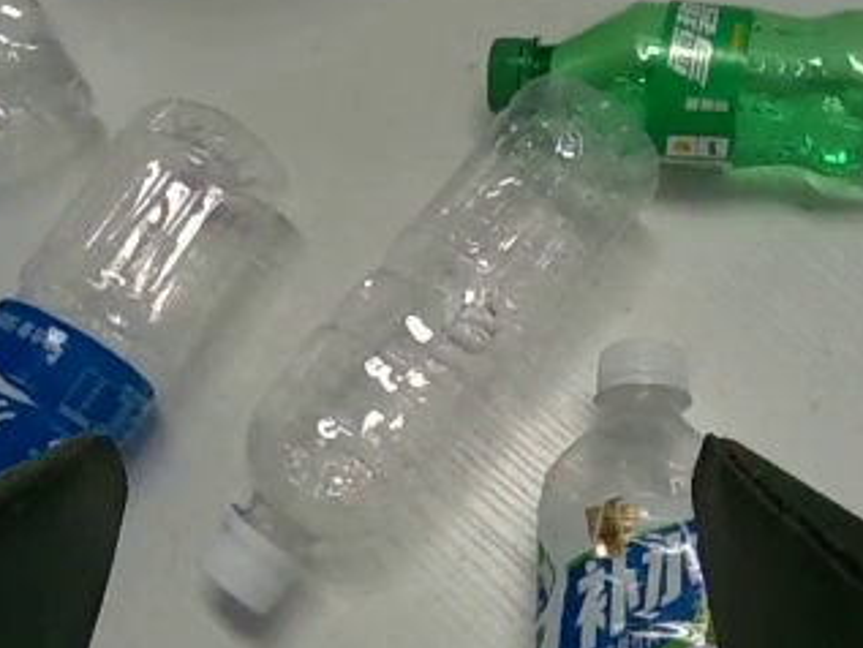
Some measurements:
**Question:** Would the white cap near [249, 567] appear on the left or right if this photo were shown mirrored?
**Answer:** Right.

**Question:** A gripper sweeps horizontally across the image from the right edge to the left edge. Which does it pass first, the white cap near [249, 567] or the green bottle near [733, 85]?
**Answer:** The green bottle.

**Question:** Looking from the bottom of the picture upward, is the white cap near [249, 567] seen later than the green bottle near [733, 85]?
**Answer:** No.

